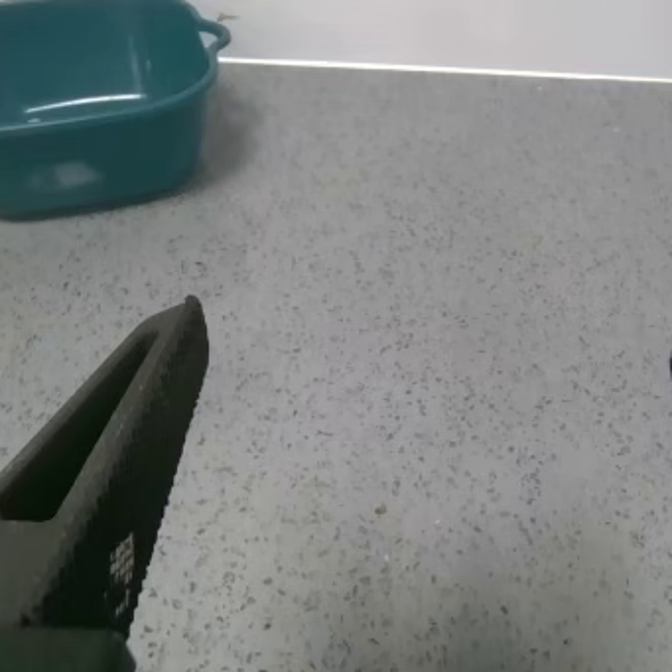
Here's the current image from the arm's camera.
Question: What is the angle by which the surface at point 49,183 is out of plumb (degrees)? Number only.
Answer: 17

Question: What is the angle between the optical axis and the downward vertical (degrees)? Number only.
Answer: 45

